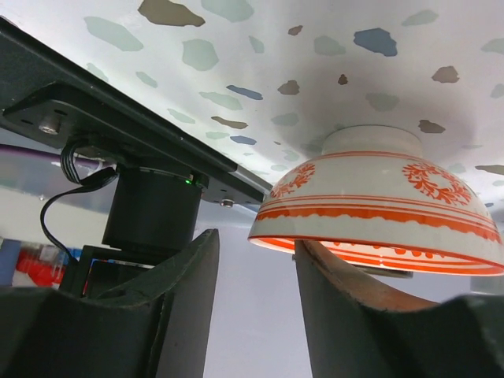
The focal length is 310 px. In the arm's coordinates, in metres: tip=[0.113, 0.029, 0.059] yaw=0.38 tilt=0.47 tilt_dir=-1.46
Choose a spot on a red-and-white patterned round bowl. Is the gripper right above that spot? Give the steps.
Red-and-white patterned round bowl: pixel (383, 208)
Going straight down, the gripper lands at: (269, 125)
Error right in the picture: about 0.043 m
Error up in the picture: about 0.048 m, after correcting for the viewing angle (in raw pixels, the point is below the landing spot)
Picture right, in the arm's axes = (cos(yaw), sin(yaw)) = (cos(0.38), sin(0.38)) = (0.929, 0.371)
Picture up, in the arm's axes = (-sin(yaw), cos(yaw)) = (-0.371, 0.929)
Move = error right * picture right + error up * picture up = 0.043 * (0.929, 0.371) + 0.048 * (-0.371, 0.929) = (0.022, 0.061) m
New position = tip + move = (0.113, 0.029) + (0.022, 0.061) = (0.135, 0.090) m
Length of the move = sqrt(0.022^2 + 0.061^2) = 0.065 m
Lined up (within 0.02 m)? 0.065 >= 0.02, so no
